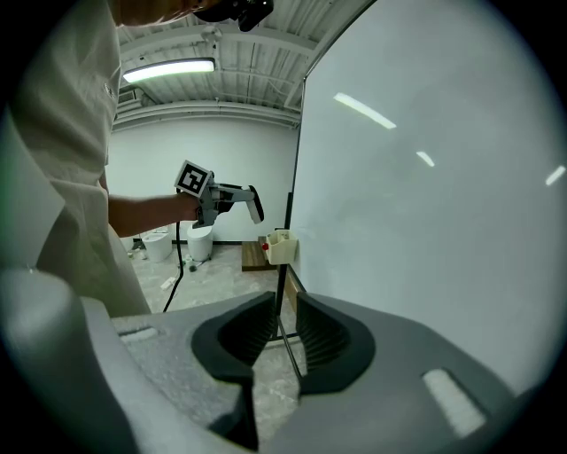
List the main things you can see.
Whiteboard, person, handheld gripper, small cream container, white bins, ceiling light, black gripper fingers
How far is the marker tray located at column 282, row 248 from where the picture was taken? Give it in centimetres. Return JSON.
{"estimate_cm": 48.6}
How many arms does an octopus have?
An octopus has eight arms.
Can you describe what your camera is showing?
A person in light clothing holds out a handheld gripper with a black-and-white marker beside a large whiteboard, with a small cream container at the board's edge and your black gripper fingers in the foreground.
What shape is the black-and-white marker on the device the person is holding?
The black-and-white marker is square.
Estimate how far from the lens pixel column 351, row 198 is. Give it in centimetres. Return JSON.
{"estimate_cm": 25.0}
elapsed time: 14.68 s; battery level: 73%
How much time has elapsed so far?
So far, 14.68 s have elapsed.
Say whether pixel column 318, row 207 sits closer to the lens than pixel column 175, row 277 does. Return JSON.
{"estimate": true}
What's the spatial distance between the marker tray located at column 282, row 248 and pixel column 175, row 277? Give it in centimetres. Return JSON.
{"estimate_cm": 182.3}
